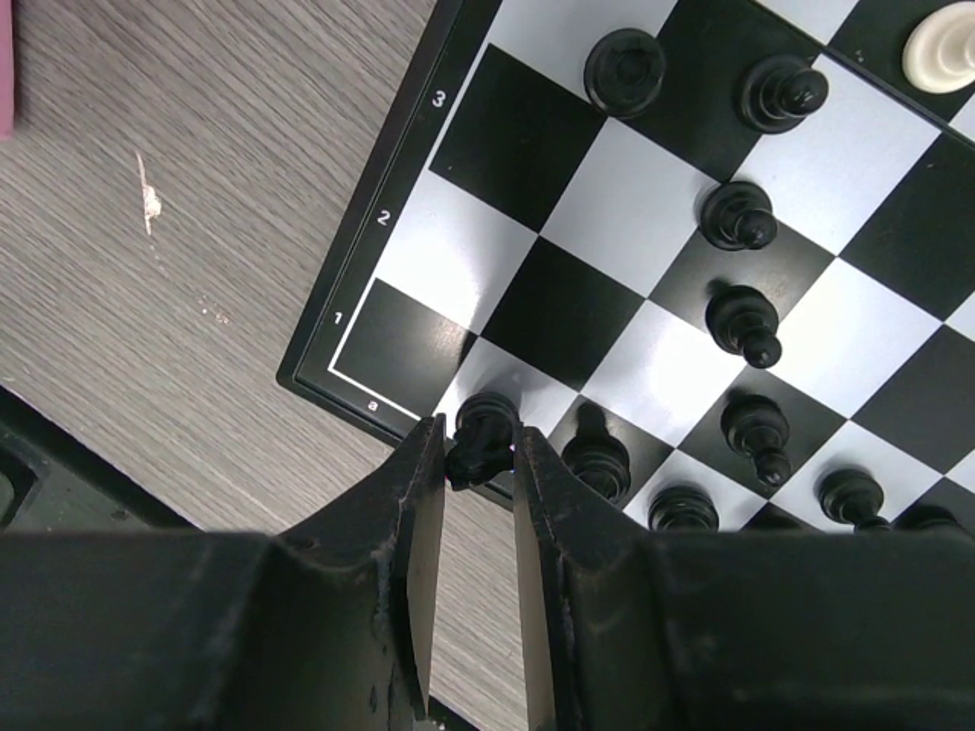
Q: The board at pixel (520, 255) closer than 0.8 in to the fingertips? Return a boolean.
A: False
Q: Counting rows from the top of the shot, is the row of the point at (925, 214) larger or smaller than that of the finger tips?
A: Smaller
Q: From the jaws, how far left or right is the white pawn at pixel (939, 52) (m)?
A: 0.090 to the right
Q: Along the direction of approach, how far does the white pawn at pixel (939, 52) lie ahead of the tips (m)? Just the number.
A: 0.038
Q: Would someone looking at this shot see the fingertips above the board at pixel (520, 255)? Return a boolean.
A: False
